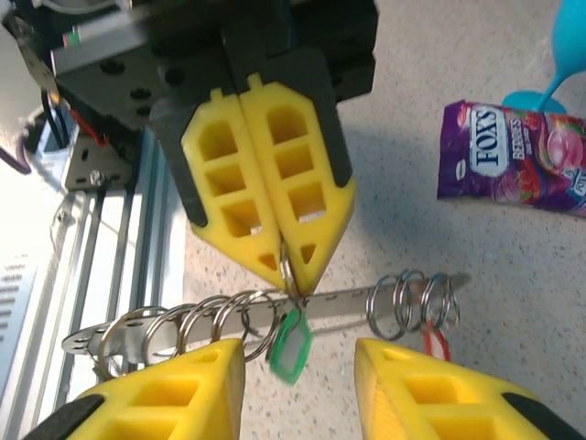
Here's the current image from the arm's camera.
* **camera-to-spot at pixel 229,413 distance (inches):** 3.0
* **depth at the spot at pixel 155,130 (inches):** 4.1
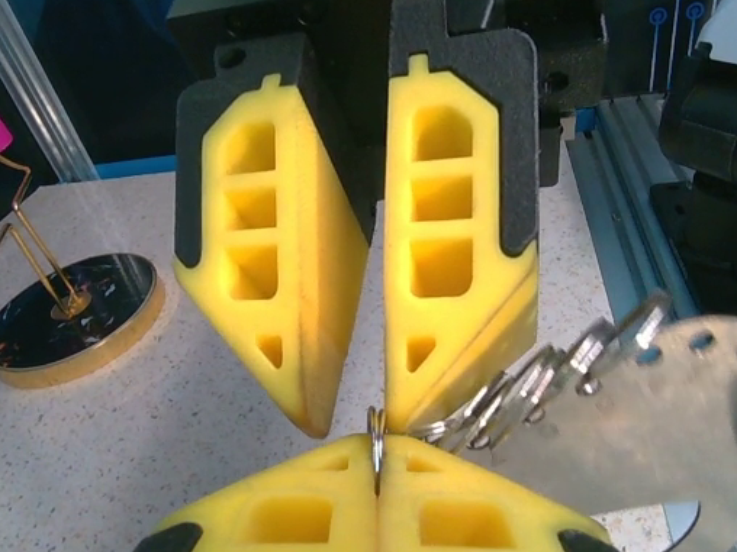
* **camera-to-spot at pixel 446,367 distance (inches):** 3.6
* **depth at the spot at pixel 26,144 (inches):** 30.5
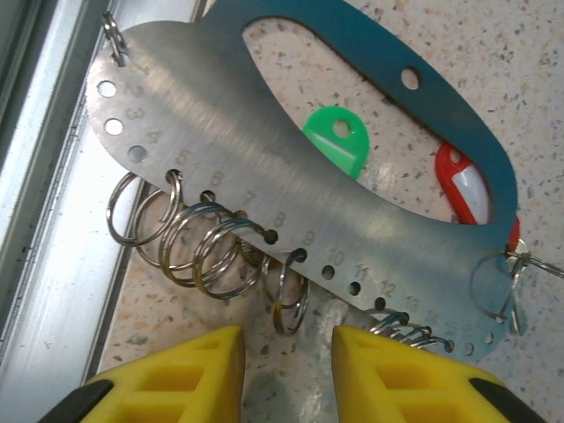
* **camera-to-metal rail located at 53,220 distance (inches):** 3.5
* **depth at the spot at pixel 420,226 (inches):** 4.5
